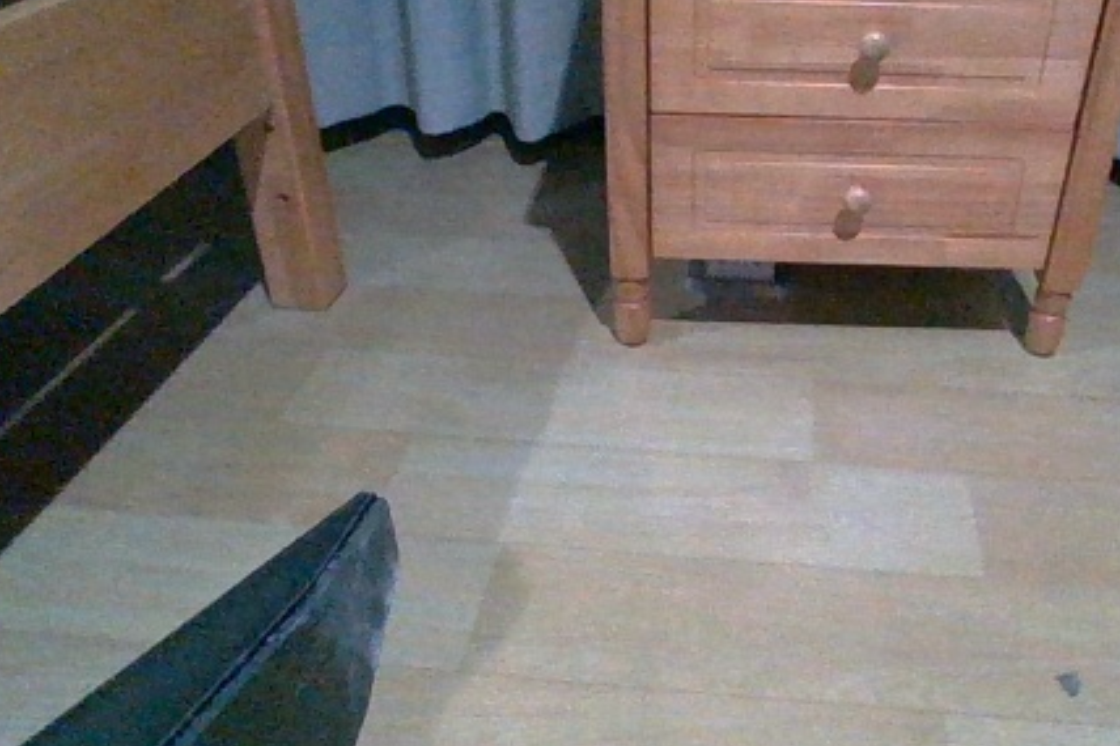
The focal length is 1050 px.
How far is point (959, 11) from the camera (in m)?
0.848
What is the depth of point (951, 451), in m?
0.914
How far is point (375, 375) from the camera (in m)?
0.984
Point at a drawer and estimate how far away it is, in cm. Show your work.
Location: (762, 30)
Edge pixels: (652, 27), (1091, 43)
Span in pixels = sqrt((1091 - 652)^2 + (43 - 27)^2) = 439 px
True span ≈ 36.2 cm
Depth = focal length * true span / span in pixels = 1050 * 36.2 / 439 = 86.6 cm
